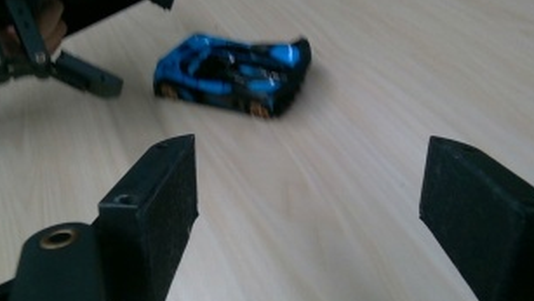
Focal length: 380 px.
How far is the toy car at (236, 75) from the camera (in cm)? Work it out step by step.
Actual size ~ 13.2 cm
Edge pixels: (155, 73), (303, 78)
Apparent size = sqrt((303 - 155)**2 + (78 - 73)**2) = 148 px
Depth = focal length * actual size / apparent size = 380 * 13.2 / 148 = 33.9 cm
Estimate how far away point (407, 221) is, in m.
0.233
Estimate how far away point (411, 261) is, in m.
0.219
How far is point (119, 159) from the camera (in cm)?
30.9
